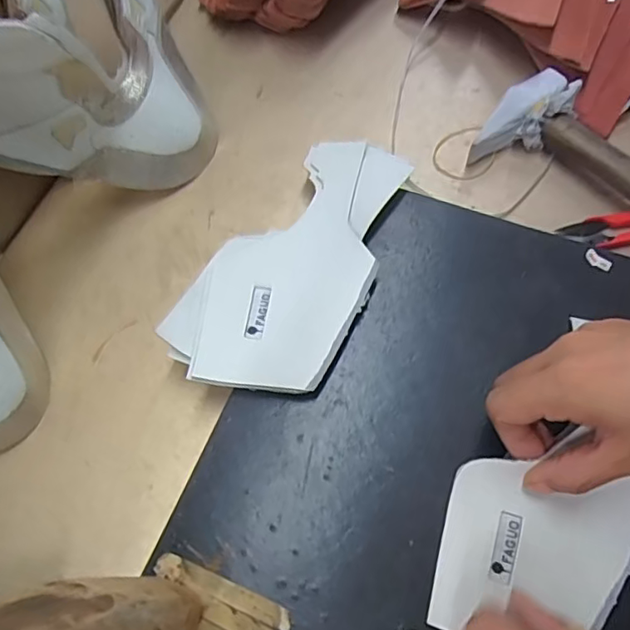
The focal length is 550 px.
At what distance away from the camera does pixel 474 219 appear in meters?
0.370

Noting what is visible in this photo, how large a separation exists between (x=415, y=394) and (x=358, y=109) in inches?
9.54

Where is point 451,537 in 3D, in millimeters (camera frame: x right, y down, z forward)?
(72, 117, 291)

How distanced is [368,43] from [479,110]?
0.111 meters

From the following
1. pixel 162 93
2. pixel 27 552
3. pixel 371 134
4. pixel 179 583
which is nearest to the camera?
pixel 179 583

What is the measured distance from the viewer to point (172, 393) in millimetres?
355

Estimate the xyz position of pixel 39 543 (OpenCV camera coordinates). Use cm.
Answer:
(-15.8, 13.1, 31.8)

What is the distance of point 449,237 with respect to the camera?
364 mm

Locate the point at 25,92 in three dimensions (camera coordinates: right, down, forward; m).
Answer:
(-0.167, -0.128, 0.320)

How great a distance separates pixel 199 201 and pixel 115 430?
0.173 m

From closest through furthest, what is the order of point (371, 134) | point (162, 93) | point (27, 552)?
point (27, 552), point (162, 93), point (371, 134)

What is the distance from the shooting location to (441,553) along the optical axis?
28.7cm

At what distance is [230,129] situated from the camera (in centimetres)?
43.2

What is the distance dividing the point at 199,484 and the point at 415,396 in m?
0.132

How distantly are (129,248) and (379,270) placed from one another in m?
0.179

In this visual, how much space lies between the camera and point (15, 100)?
32.0 cm

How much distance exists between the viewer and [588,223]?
0.385 meters

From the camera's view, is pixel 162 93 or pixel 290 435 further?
pixel 162 93

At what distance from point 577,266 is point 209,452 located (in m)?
0.255

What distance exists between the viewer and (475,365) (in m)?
0.327

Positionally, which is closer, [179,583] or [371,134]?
[179,583]

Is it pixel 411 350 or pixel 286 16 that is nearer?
pixel 411 350

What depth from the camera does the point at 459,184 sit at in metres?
0.410
